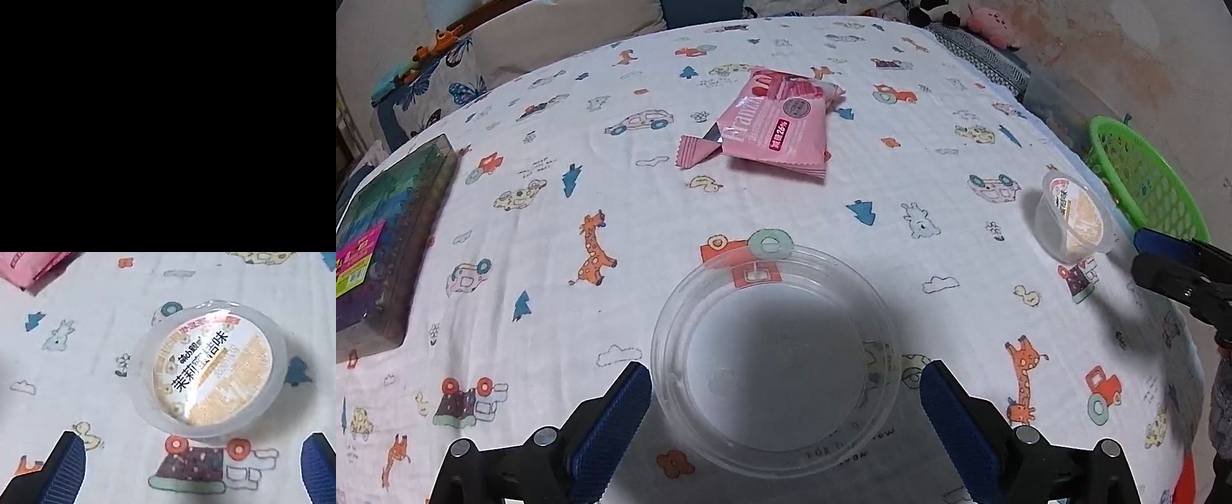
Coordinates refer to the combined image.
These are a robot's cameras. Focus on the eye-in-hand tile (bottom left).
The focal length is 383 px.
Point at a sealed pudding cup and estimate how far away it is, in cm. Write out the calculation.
Location: (215, 368)
Opposite edges: (164, 431), (252, 309)
Span in pixels = √((252 - 164)² + (431 - 309)²) = 150 px
Actual span ≈ 6.8 cm
Distance from the camera = focal length · actual span / span in pixels = 383 · 6.8 / 150 = 17.4 cm
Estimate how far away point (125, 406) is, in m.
0.196
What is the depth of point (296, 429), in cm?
16.8
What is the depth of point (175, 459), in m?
0.171
